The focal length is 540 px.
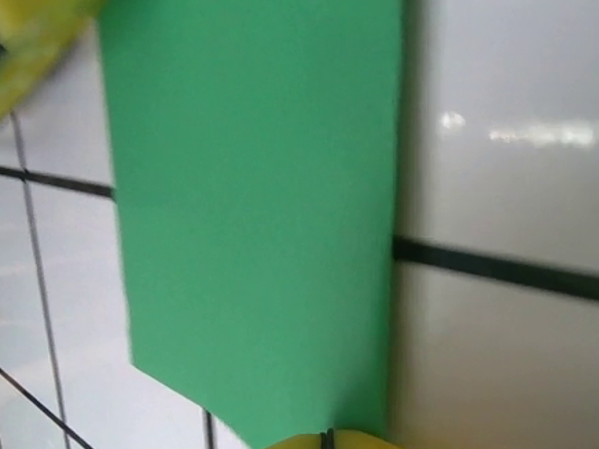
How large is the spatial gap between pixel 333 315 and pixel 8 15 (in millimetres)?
77

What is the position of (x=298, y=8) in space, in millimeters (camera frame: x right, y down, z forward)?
(0, -35, 92)

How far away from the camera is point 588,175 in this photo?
0.07m

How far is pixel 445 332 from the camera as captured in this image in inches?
3.27

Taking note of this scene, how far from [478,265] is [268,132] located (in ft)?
0.15

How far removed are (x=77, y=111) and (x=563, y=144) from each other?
0.435ft

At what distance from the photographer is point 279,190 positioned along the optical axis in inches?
4.04

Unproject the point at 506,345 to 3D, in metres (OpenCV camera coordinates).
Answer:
(0.030, 0.017, 0.076)

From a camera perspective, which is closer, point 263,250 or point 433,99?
point 433,99

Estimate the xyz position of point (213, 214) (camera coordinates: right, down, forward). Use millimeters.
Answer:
(-19, -2, 119)

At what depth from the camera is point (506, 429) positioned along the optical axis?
78 mm

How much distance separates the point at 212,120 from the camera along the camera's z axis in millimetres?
114

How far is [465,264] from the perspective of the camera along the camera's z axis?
0.259 feet

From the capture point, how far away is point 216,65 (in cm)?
11.0

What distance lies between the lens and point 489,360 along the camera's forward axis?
0.08 m

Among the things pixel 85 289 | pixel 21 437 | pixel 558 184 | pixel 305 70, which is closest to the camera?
pixel 558 184

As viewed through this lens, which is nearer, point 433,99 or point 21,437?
point 433,99

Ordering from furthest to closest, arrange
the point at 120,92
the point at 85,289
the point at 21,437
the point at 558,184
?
the point at 21,437, the point at 85,289, the point at 120,92, the point at 558,184

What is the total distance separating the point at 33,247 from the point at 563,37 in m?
0.19

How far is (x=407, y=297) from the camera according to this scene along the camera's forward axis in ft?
0.29

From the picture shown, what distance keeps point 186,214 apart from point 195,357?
0.04 m

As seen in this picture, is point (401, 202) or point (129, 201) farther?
point (129, 201)

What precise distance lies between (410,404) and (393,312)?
0.65 inches
